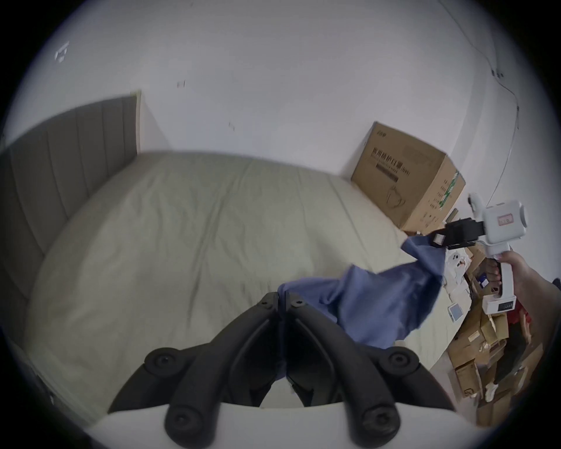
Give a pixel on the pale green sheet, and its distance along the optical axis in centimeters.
(196, 243), 36.8 cm
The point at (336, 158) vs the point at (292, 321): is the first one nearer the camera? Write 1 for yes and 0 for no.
0
